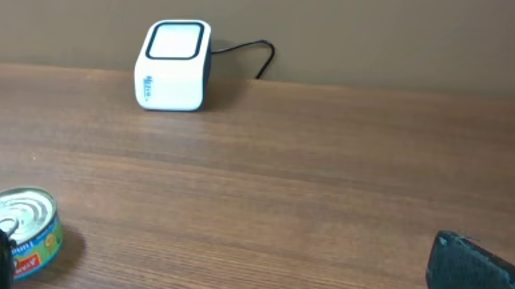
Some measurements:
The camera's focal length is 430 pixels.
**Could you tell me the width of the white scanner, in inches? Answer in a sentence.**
The estimated width of the white scanner is 3.8 inches.

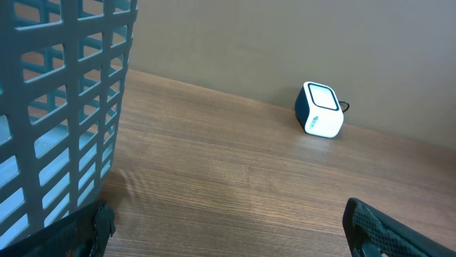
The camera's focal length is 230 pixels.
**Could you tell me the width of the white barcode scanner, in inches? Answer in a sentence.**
The estimated width of the white barcode scanner is 4.5 inches.

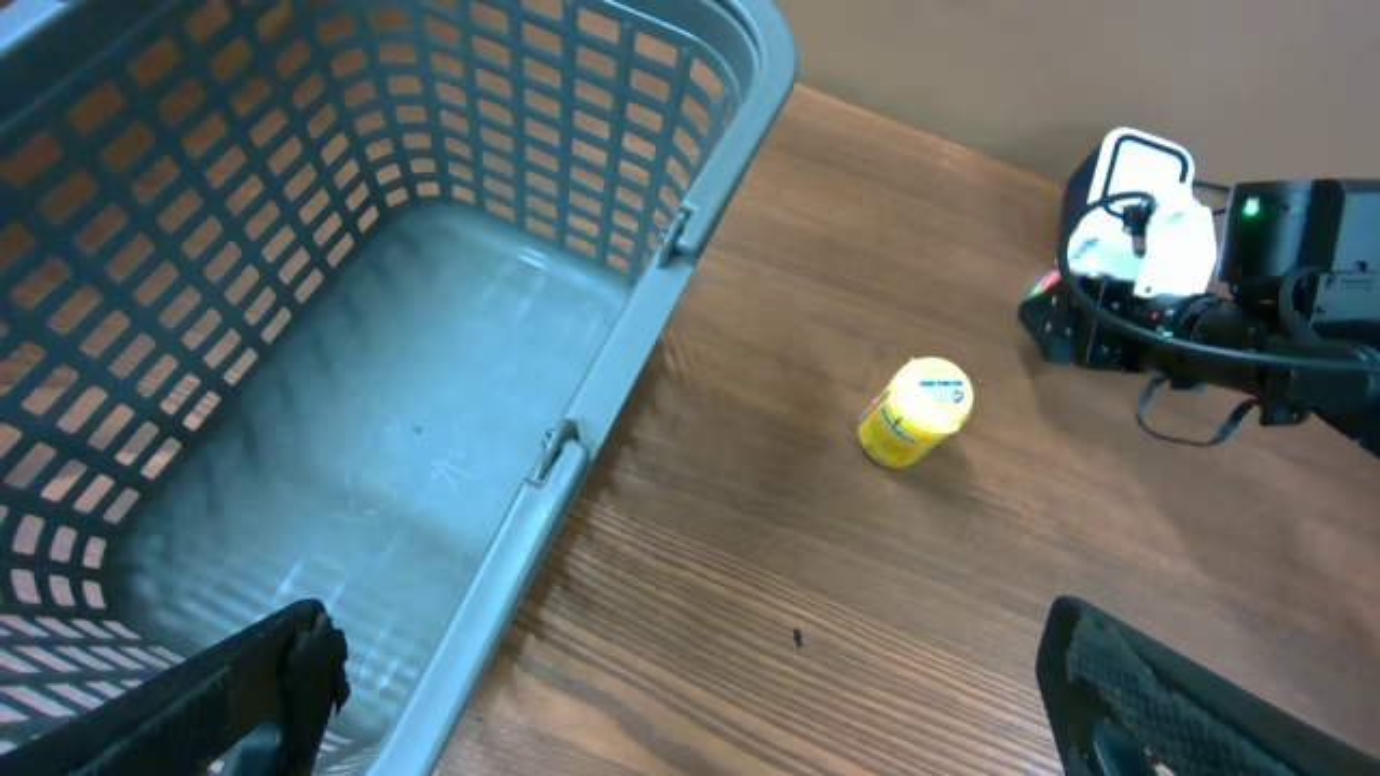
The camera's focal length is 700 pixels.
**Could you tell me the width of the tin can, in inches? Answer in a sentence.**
The estimated width of the tin can is 2.0 inches.

